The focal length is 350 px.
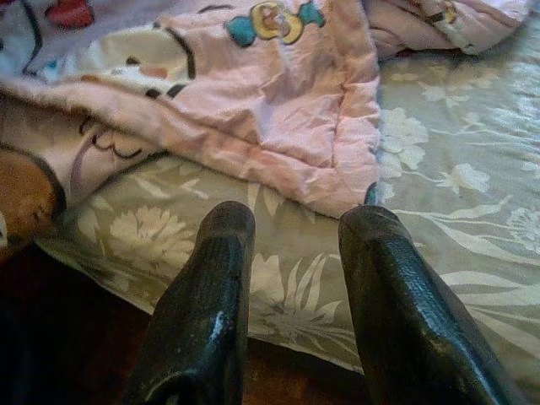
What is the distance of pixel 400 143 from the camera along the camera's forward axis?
39.9 cm

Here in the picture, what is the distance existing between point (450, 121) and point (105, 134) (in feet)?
1.340

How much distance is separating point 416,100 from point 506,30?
6.69 inches

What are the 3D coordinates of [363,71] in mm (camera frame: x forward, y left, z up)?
(417, -112, 161)

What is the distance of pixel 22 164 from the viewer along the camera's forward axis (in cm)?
35.3

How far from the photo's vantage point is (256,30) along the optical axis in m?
0.427

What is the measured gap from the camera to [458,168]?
0.379 meters

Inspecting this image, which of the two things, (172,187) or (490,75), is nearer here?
(172,187)

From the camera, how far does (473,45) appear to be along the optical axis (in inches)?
18.08

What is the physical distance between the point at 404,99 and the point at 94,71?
0.384m

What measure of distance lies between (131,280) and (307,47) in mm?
379

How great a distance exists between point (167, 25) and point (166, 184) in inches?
8.07

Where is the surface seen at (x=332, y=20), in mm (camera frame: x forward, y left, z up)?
(424, -76, 228)

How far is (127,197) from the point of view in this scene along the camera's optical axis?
1.220 feet

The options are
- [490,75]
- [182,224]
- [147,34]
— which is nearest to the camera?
[182,224]

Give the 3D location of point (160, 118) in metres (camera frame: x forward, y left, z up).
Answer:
(0.364, 0.119, 0.090)

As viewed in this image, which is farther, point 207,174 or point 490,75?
point 490,75

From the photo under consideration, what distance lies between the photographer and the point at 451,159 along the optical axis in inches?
15.18

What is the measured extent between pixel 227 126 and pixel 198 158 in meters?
0.046

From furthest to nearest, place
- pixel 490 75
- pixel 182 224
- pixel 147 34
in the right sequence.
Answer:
1. pixel 490 75
2. pixel 147 34
3. pixel 182 224

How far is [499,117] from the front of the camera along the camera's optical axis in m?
0.425

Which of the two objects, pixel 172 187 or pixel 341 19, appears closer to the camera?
pixel 172 187

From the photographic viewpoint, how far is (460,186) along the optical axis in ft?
1.195
